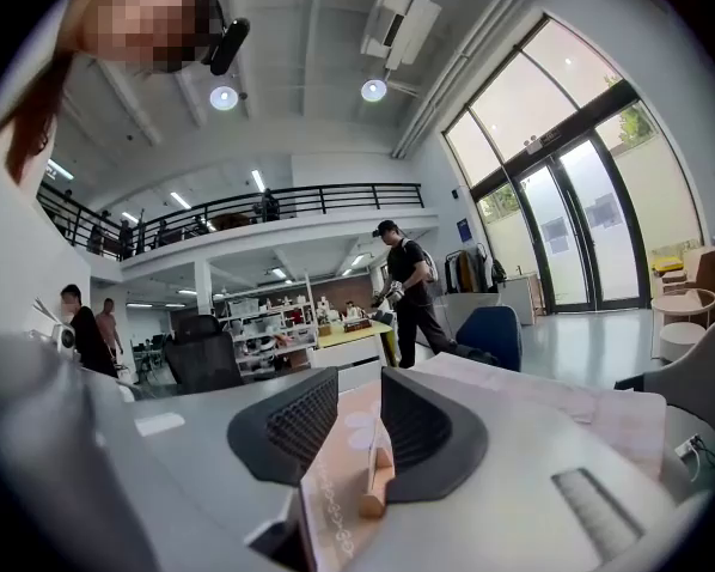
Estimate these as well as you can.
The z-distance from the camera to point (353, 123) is 411 cm.
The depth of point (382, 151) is 430 cm.
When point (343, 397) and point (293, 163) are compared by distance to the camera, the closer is point (343, 397).
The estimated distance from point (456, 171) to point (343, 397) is 453 cm.
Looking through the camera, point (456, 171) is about 325 cm away.
